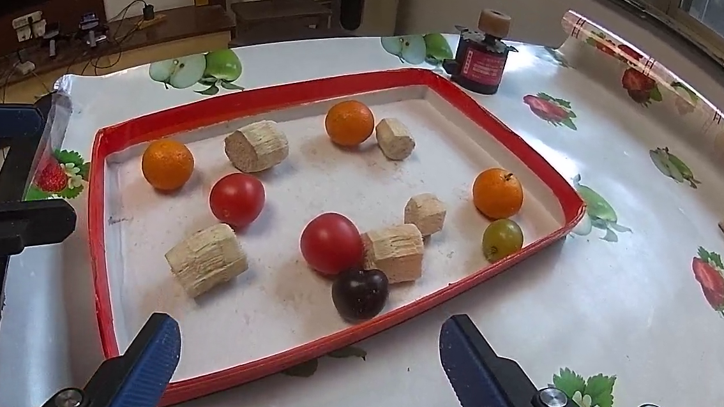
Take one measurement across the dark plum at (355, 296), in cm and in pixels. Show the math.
Real size: about 2.7 cm
Opposite edges: (331, 296), (388, 296)
Apparent size = 388 - 331 = 57 px
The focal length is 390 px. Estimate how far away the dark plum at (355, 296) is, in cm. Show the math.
Distance from the camera = focal length * real size / apparent size = 390 * 2.7 / 57 = 18.5 cm
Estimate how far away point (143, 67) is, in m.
0.353
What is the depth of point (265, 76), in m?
0.368
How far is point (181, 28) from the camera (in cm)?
163.8
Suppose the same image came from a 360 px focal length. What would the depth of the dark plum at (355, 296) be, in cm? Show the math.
Distance from the camera = focal length * real size / apparent size = 360 * 2.7 / 57 = 17.1 cm
